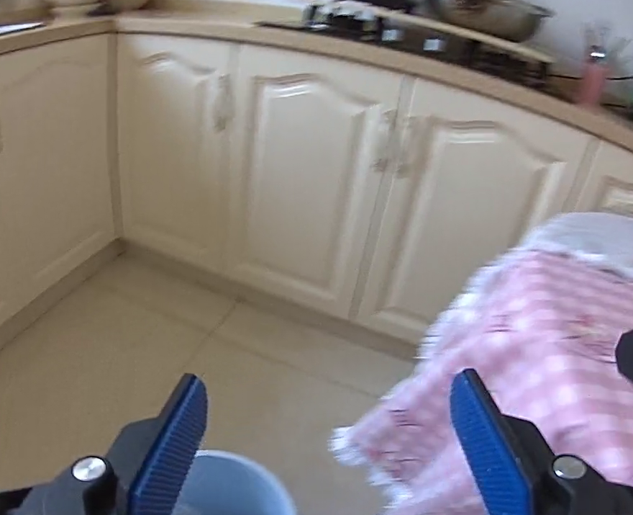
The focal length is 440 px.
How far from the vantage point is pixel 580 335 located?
0.274 m

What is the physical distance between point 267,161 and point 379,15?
45.1 centimetres

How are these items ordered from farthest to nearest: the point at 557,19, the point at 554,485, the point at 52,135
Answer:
the point at 557,19, the point at 52,135, the point at 554,485

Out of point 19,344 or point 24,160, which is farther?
point 19,344

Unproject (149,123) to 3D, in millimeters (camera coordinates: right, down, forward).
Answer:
(-463, -372, 1133)

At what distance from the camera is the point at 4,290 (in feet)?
3.118

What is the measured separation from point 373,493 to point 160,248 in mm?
948

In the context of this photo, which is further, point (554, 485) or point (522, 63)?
point (522, 63)

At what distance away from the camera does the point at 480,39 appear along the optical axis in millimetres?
859

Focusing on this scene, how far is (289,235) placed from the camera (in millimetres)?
1147

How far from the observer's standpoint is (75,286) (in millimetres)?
1249

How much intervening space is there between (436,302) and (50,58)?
114.7cm

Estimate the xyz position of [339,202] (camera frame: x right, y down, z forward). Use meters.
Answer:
(0.054, -0.130, 1.047)

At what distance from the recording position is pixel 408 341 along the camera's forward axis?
117.9 cm

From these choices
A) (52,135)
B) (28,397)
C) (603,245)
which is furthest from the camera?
(52,135)

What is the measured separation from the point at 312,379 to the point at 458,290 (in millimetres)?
436

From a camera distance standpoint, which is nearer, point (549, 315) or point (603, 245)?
point (549, 315)

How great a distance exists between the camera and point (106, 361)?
3.460ft

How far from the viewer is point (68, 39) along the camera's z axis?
2.914 feet

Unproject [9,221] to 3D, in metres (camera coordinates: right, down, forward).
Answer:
(-0.772, -0.094, 0.919)

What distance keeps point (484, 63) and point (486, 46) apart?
0.193 feet

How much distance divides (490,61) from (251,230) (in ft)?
2.577

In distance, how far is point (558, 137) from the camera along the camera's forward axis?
30.84 inches
